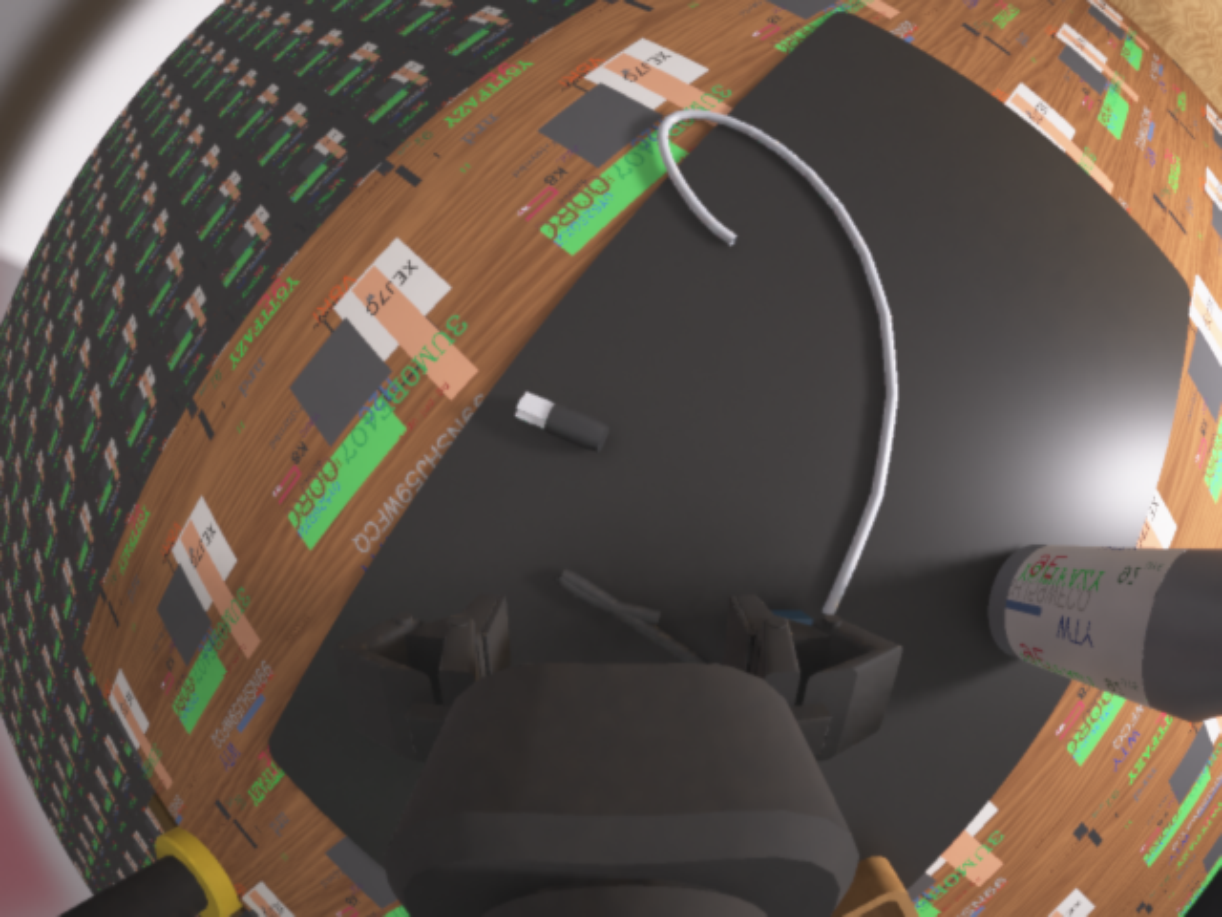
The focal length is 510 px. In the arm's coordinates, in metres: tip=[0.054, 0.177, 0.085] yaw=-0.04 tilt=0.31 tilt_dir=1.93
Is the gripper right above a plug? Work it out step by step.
Plug: at (564, 423)
Going straight down, the gripper lands at: (637, 595)
Error right in the image ≈ -0.030 m
Error up in the image ≈ 0.074 m
Image right, in the arm's axes = (cos(yaw), sin(yaw)) = (cos(-0.04), sin(-0.04)) = (0.999, -0.040)
Image up, in the arm's axes = (-sin(yaw), cos(yaw)) = (0.040, 0.999)
Move = error right · image right + error up · image up = -0.030 · (0.999, -0.040) + 0.074 · (0.040, 0.999) = (-0.027, 0.075) m
Goal = tip + move = (0.054, 0.177) + (-0.027, 0.075) = (0.027, 0.252) m
Distance to move = √((-0.027)² + 0.075²) = 0.080 m
Lined up (within 0.02 m)? 0.080 ≥ 0.02, so no
